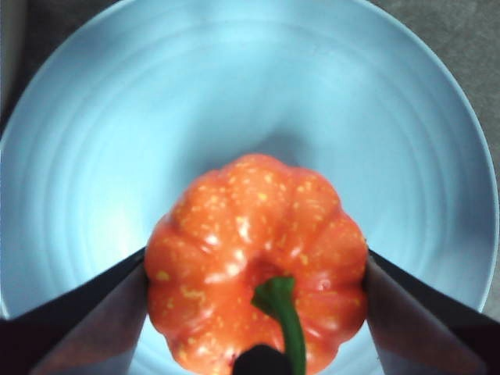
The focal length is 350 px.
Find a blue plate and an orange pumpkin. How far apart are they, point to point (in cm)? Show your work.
Blue plate: pixel (157, 117), depth ≈ 15.5 cm
Orange pumpkin: pixel (254, 235), depth ≈ 10.1 cm
Offset in the image plane ≈ 6.2 cm
Depth offset = 15.5 - 10.1 = 5.4 cm
Straight-line distance = √(offset in the image plane² + depth offset²) = √(6.2² + 5.4²) = 8.2 cm
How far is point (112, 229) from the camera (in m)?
0.159
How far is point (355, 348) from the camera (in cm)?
16.9
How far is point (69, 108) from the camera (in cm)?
14.1
